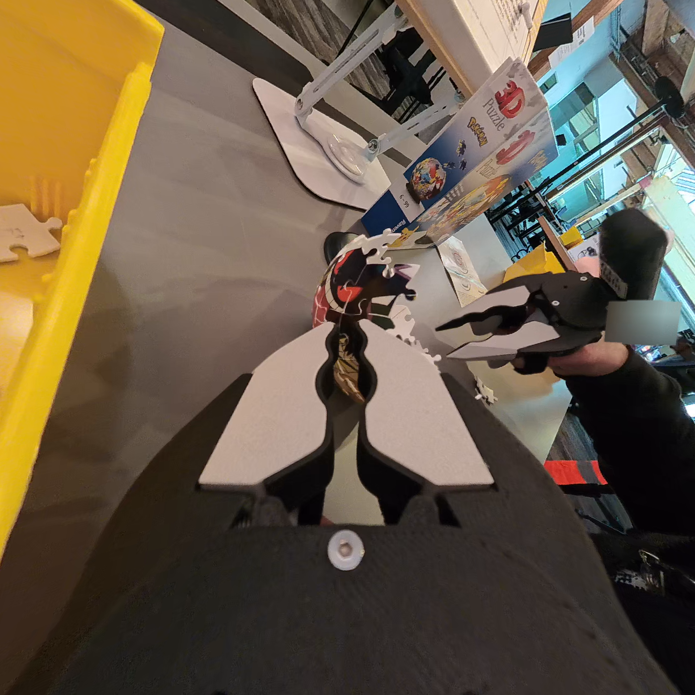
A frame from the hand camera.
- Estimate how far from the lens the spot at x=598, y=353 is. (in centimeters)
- 30.6 centimeters
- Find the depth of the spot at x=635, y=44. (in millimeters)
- 4646 millimeters
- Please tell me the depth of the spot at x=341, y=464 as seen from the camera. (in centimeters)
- 19.8 centimeters
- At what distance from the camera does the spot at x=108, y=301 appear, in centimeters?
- 14.8 centimeters
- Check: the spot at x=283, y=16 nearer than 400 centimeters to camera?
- Yep
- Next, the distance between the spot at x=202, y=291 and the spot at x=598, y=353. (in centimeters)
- 37.8 centimeters
